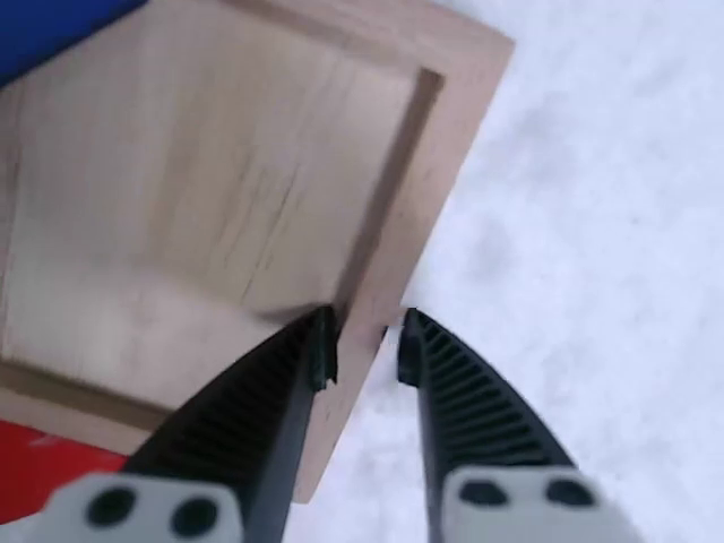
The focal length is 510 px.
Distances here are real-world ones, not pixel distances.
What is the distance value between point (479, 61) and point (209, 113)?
0.188 feet

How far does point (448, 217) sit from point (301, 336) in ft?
0.142

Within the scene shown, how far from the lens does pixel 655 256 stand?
117mm

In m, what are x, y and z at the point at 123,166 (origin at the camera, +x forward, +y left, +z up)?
(0.115, 0.056, 0.024)

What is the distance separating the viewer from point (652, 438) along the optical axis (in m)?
0.137

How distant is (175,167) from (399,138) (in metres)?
0.051

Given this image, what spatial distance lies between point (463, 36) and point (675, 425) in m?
0.112

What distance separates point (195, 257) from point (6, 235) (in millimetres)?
44

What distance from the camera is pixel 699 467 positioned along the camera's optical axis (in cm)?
14.0

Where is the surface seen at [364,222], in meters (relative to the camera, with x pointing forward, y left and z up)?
(0.119, 0.002, 0.012)

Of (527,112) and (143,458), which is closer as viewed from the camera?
(143,458)

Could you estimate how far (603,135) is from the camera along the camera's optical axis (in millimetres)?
107

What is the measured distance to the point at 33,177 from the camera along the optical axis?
0.116m

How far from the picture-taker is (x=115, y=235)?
0.397ft

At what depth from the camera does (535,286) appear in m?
0.121

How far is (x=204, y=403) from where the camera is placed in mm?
95

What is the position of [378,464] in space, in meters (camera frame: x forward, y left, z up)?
(0.139, -0.001, -0.052)

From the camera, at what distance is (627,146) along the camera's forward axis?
0.108m

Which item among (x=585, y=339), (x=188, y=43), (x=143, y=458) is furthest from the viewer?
(x=585, y=339)

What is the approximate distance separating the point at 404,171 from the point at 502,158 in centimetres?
2.1

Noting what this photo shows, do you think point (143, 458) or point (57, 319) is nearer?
point (143, 458)

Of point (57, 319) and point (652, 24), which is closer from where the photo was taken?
point (652, 24)

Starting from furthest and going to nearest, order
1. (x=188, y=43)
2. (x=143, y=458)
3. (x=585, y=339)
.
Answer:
1. (x=585, y=339)
2. (x=188, y=43)
3. (x=143, y=458)
